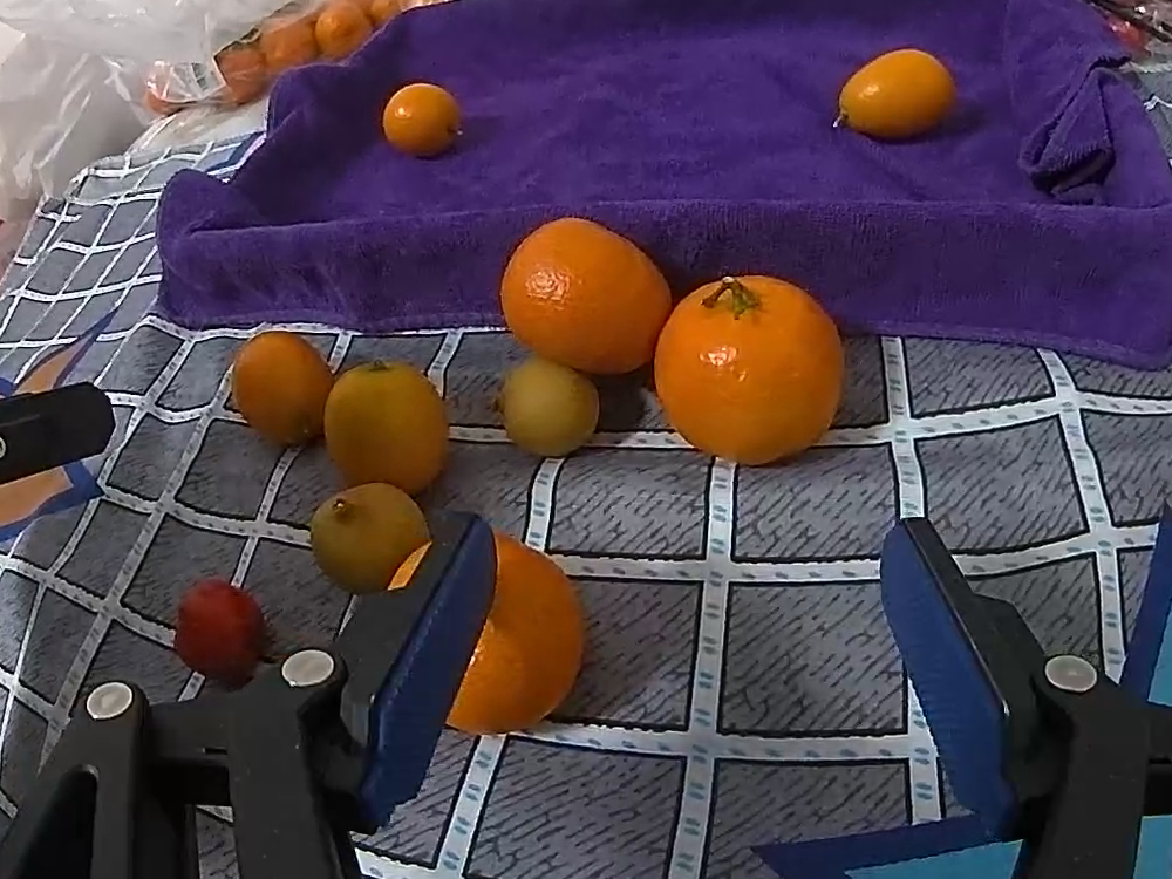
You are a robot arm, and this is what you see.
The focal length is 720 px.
Comparing the small red fruit at pixel 220,627 and the large orange at pixel 748,356, the physically smaller object is the small red fruit.
Carrying the small red fruit at pixel 220,627 to the large orange at pixel 748,356 means a horizontal move to the right in the frame.
As the camera sees it, getting the large orange at pixel 748,356 to the purple towel at pixel 670,108 takes a move of 2.0 cm left, 9.9 cm up and 13.5 cm forward.
toward the purple towel at pixel 670,108, the camera-relative depth direction for the small red fruit at pixel 220,627: farther
